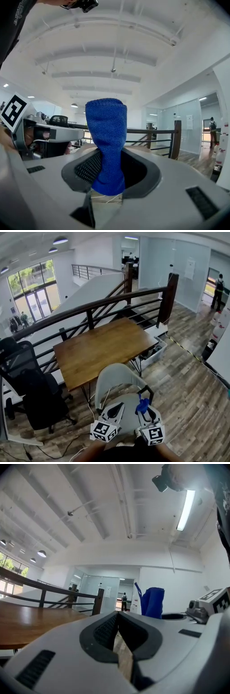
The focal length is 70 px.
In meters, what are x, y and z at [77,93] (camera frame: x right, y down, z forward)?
(-3.068, -1.802, 4.968)

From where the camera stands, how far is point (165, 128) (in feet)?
12.063

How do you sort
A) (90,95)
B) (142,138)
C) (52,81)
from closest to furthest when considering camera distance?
(142,138) → (52,81) → (90,95)

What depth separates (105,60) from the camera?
96.85 inches

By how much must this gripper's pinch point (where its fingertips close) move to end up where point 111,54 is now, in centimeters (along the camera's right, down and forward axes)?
(-8.1, -230.5, 190.3)

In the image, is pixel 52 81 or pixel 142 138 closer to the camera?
pixel 142 138

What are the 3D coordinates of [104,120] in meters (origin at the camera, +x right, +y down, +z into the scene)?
(-0.014, 0.007, 0.091)

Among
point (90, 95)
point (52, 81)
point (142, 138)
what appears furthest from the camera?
point (90, 95)

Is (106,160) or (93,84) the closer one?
(106,160)

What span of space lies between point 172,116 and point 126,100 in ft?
12.795

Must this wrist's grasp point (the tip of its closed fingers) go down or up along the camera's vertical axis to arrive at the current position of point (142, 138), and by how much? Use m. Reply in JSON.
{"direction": "down", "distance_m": 0.928}

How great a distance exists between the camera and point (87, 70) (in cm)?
303.4

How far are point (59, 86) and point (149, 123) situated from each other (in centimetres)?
614.6

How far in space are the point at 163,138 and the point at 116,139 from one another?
4.706 metres

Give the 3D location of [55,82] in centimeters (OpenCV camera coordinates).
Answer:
(-400.5, -221.2, 343.0)

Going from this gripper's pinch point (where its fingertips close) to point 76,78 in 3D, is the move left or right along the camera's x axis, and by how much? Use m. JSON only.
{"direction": "left", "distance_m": 2.281}

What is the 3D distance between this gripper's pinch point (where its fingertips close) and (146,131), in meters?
1.335

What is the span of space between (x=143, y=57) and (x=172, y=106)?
10.069 feet

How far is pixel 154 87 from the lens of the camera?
2455 millimetres

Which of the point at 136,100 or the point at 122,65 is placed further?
the point at 136,100

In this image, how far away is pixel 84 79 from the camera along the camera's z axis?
3.644 meters

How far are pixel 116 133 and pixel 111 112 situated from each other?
0.030m

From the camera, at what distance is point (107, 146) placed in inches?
3.63

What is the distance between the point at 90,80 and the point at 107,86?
1239mm

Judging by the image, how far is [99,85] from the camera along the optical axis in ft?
14.090

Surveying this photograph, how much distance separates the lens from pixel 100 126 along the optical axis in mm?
91

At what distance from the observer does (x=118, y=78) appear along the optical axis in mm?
3517
